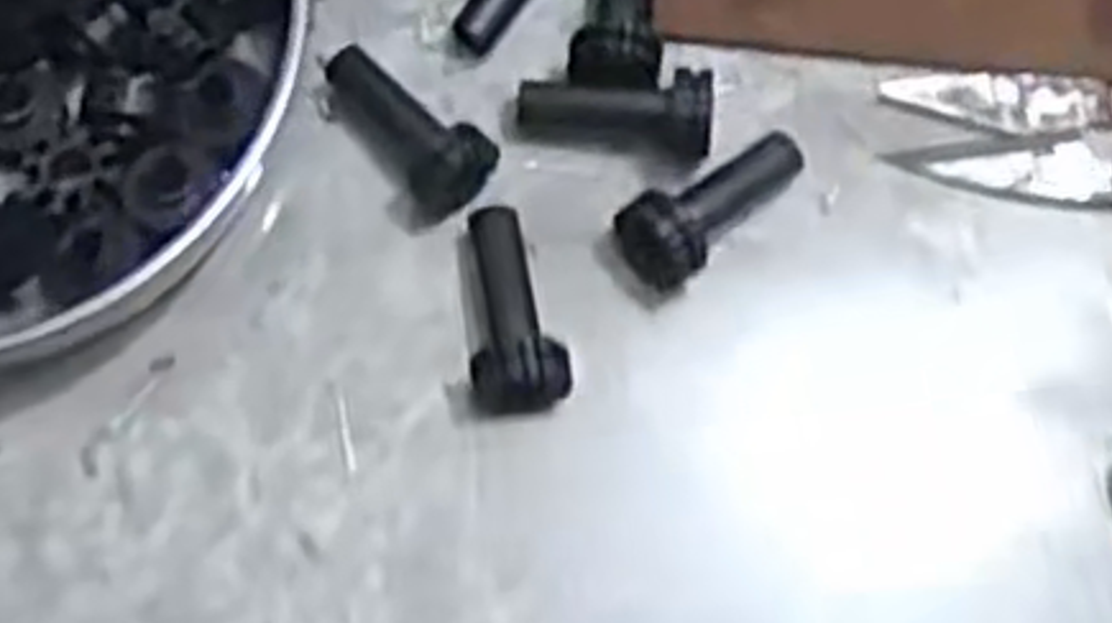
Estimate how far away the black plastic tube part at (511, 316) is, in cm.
29.8
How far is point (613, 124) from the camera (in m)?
0.31
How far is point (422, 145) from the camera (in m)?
0.30
